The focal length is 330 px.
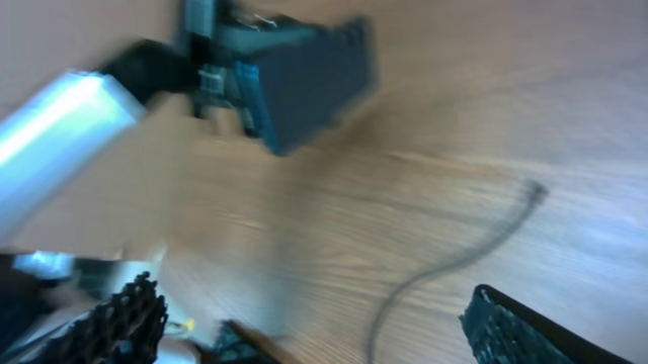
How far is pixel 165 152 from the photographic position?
3.079 ft

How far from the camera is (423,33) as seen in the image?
0.502 metres

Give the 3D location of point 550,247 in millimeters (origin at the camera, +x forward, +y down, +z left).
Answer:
(330, 68, -232)

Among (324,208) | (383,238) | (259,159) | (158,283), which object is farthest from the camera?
(158,283)

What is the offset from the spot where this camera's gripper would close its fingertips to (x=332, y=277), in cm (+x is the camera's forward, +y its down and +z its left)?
(41.5, 11.6, -1.8)

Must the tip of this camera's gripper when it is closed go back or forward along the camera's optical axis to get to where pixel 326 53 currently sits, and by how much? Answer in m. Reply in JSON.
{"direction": "forward", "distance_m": 0.172}

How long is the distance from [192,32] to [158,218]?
74.8 centimetres

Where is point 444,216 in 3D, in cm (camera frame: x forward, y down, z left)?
(41.2, 4.6, -15.6)

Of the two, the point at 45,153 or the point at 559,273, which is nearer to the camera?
the point at 45,153

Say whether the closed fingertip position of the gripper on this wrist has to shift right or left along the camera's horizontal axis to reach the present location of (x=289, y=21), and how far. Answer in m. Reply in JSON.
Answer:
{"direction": "left", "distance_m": 0.029}

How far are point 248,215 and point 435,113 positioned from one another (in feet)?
1.421

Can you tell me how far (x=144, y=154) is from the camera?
89.8cm

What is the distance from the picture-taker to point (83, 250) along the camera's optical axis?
0.825 m

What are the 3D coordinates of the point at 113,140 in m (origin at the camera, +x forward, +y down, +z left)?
(0.312, -0.039, 0.198)

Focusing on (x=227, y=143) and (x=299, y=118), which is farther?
(x=227, y=143)

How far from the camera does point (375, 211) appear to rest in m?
0.486

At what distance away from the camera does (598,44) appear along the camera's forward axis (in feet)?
1.125

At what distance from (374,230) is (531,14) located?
13.33 inches

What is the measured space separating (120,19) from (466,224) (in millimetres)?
920

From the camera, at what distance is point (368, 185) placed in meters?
0.506

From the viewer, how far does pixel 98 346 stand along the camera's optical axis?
2.55 inches

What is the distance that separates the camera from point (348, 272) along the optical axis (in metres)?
0.491

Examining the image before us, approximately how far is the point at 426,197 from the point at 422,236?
0.167 ft

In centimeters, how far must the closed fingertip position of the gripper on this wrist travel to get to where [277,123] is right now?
17.4

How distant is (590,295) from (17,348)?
1.662 feet

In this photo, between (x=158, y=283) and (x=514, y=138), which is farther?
(x=158, y=283)

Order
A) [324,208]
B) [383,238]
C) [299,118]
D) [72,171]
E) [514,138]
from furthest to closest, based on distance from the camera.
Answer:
[324,208] > [383,238] > [514,138] > [72,171] > [299,118]
